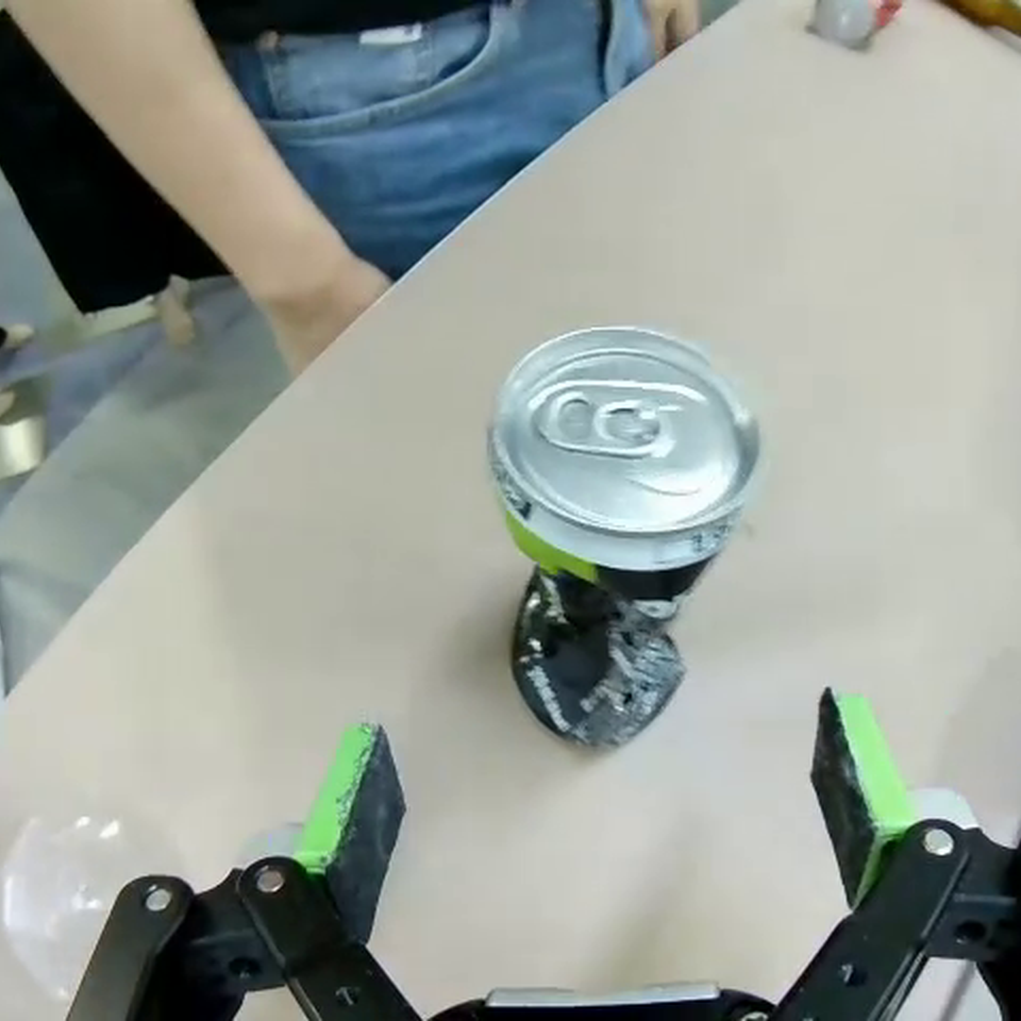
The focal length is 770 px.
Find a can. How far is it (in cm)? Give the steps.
Location: (626, 447)
Opposite edges: (513, 536), (728, 536)
Size in the image = 728 - 513 = 215 px
Physical size ≈ 4.2 cm
Depth = focal length · physical size / size in the image = 770 · 4.2 / 215 = 15.0 cm
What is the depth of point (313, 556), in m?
0.28
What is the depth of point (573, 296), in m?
0.34
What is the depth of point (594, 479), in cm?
14.4
